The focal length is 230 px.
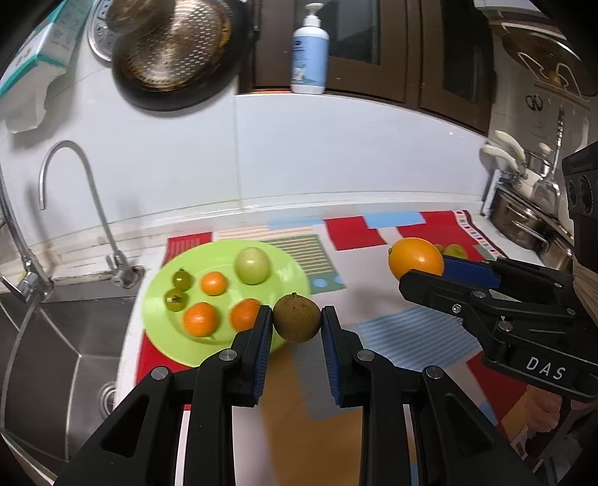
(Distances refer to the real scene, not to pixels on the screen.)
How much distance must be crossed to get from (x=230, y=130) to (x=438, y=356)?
439mm

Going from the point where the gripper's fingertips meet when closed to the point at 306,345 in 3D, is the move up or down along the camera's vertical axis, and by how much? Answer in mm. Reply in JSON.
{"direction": "down", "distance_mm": 67}

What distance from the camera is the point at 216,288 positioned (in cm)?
28.0

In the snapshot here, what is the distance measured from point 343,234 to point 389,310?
7.08 inches

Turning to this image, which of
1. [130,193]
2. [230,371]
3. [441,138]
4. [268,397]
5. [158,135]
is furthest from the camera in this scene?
[441,138]

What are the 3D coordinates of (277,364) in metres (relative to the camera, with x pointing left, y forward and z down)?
(0.020, 0.221, 0.116)

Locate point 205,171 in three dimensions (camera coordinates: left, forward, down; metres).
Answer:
(0.156, 0.353, -0.141)

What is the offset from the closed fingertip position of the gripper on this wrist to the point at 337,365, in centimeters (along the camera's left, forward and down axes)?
(-1.5, -5.4, 0.6)

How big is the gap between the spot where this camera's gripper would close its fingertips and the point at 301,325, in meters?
0.018

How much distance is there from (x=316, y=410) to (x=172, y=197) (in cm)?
39.2

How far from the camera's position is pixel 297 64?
11.40 inches

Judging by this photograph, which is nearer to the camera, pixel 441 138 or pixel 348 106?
pixel 348 106

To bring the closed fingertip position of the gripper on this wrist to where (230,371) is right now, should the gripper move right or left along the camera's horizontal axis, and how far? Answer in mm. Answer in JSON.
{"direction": "left", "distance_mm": 24}

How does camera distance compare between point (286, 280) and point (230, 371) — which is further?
point (286, 280)

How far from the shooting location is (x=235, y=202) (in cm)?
40.2

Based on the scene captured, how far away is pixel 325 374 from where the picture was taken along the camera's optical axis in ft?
0.699

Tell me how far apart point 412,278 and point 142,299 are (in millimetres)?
345

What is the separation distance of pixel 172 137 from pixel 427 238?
1.700 ft

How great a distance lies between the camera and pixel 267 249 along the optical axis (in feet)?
1.153

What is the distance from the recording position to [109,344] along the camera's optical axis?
0.760 feet

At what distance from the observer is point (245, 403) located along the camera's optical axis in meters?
0.067

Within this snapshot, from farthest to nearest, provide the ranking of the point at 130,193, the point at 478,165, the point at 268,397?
the point at 478,165 → the point at 130,193 → the point at 268,397

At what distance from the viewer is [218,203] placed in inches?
15.55

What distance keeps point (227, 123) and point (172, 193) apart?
0.508 feet

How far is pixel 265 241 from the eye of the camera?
39.2cm

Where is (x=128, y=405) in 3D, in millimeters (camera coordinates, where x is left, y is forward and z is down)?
(54, 46, 48)

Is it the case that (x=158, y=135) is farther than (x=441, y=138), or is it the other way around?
(x=441, y=138)
